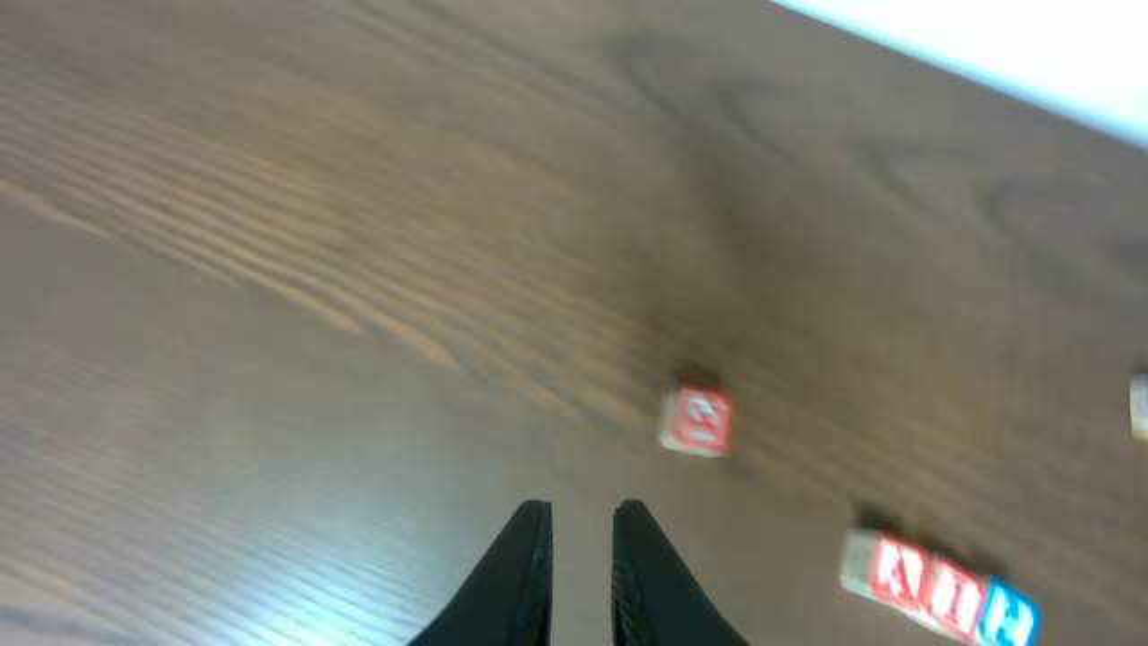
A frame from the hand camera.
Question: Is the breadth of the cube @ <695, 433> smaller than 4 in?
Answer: yes

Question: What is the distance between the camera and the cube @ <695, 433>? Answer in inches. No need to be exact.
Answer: approx. 12 in

